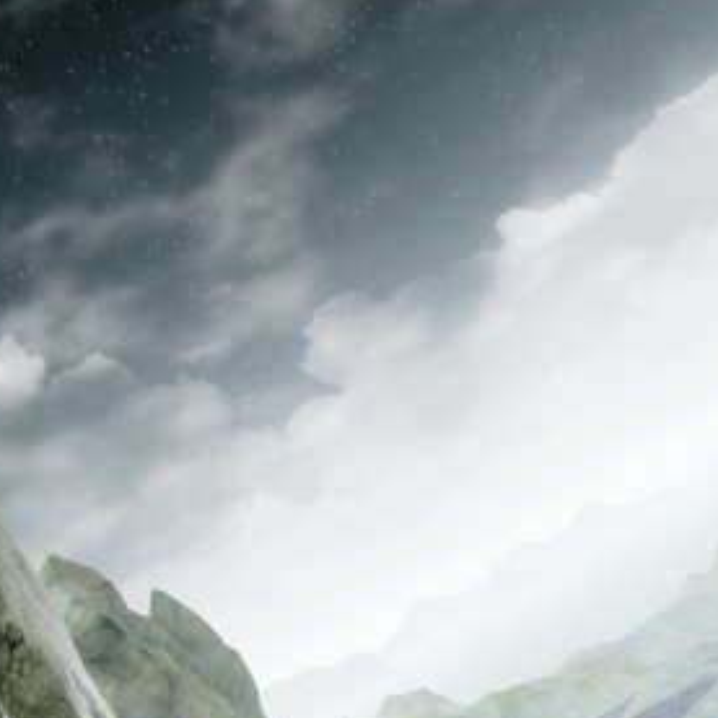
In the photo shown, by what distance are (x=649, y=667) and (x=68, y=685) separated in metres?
73.6

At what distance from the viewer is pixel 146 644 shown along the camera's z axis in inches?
2491

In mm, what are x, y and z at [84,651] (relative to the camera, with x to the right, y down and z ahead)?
(-20226, 20879, 59016)

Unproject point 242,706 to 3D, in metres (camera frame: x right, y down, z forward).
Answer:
(-10.19, 27.99, 68.91)

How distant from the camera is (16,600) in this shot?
1444 centimetres

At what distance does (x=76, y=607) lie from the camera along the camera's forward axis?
6037 cm

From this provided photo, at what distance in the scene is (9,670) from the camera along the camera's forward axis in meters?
13.2

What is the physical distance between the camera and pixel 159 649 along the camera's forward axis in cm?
6232

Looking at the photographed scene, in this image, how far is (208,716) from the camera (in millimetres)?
58043

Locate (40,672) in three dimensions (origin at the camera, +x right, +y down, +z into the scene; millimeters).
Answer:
(-5453, 5222, 13694)

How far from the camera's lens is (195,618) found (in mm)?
72523

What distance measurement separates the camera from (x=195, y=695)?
194ft

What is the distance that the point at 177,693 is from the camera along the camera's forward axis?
190 feet
